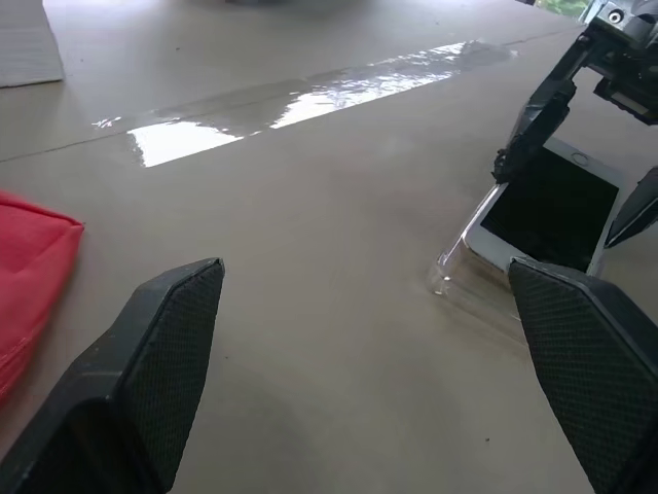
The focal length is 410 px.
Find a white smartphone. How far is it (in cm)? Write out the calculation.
Location: (570, 231)
Opposite edges: (495, 187), (604, 244)
Span in pixels = sqrt((604 - 495)**2 + (244 - 187)**2) = 123 px
True span ~ 5.8 cm
Distance from the camera = focal length * true span / span in pixels = 410 * 5.8 / 123 = 19.3 cm
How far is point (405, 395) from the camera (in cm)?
13.2
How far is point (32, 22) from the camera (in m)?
0.224
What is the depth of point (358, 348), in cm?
14.3
